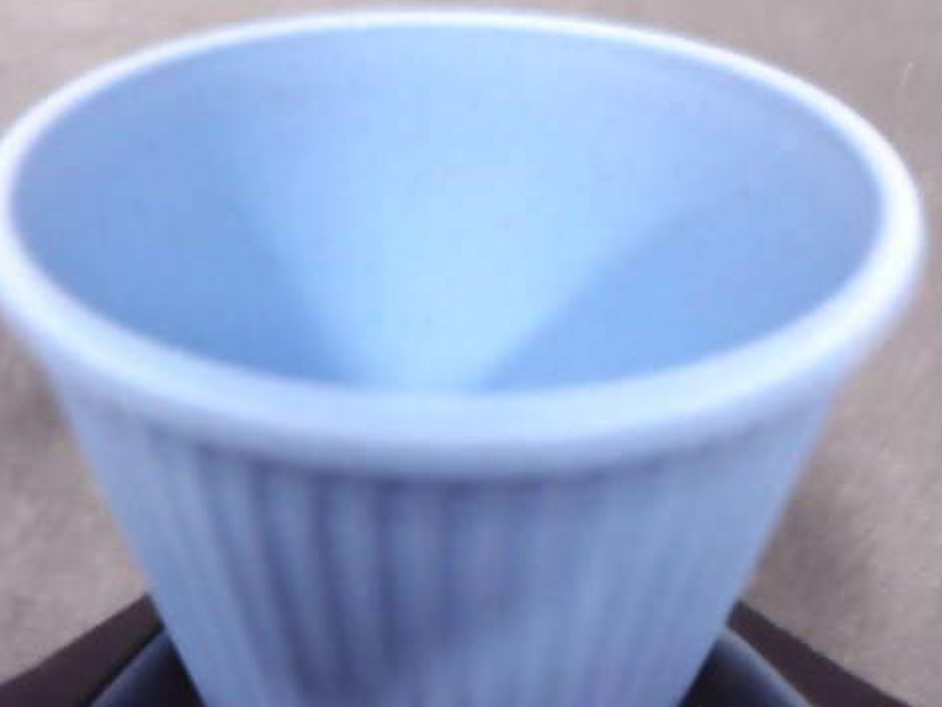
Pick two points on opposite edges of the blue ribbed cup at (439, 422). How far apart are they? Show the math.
Real size ≈ 7.1 cm
Edges: (149, 577), (905, 175)
Apparent size = √((905 - 149)² + (577 - 175)²) = 856 px
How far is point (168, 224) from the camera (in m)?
0.100
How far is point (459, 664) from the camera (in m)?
0.069
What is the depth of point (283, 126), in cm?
10.9
